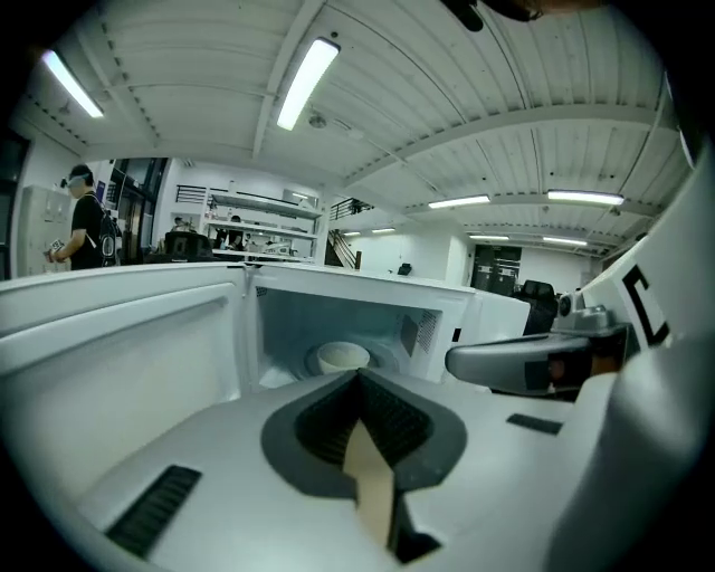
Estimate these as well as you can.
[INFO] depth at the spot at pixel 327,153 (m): 2.47
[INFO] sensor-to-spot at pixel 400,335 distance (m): 0.43
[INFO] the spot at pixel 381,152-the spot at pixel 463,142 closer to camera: spot at pixel 463,142
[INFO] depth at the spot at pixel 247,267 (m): 0.22
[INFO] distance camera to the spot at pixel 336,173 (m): 3.17
